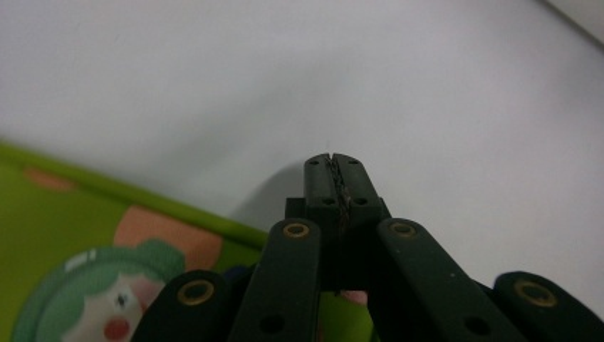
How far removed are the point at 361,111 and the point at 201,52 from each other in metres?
0.069

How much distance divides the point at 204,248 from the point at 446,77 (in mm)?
124

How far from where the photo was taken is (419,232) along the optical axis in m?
0.071

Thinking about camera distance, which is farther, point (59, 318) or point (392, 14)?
point (392, 14)

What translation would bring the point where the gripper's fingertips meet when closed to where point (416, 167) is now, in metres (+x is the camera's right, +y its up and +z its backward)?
(0.035, 0.008, -0.008)

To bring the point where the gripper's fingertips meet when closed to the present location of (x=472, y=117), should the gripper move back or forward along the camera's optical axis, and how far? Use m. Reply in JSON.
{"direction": "forward", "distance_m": 0.020}

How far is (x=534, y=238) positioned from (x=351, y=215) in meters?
0.089

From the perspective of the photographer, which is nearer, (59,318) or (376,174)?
(59,318)

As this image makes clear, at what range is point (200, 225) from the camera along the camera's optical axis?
0.335ft

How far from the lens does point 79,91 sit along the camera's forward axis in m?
0.112

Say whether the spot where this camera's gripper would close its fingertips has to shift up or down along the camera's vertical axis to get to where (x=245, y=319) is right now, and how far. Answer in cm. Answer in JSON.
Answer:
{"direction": "down", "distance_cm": 1.7}

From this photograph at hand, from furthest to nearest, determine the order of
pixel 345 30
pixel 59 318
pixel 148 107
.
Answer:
pixel 345 30, pixel 148 107, pixel 59 318

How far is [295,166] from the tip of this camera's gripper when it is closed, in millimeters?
15

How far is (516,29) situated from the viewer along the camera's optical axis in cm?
15.5

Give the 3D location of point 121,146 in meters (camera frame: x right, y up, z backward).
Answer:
(-0.062, 0.009, -0.107)

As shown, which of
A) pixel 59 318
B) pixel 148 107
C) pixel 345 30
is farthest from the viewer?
pixel 345 30

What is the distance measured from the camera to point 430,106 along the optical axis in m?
0.132

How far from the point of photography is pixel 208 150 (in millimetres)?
111

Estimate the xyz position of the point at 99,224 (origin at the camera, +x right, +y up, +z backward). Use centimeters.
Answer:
(-6.5, -1.7, -9.8)

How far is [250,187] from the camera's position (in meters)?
0.109

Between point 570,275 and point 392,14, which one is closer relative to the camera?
point 570,275

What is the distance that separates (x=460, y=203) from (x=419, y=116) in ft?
0.127

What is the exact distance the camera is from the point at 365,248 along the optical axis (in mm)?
78

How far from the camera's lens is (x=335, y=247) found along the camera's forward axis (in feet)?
0.256

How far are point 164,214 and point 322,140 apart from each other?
62 mm

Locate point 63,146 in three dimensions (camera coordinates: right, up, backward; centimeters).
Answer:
(-8.1, 0.8, -10.4)
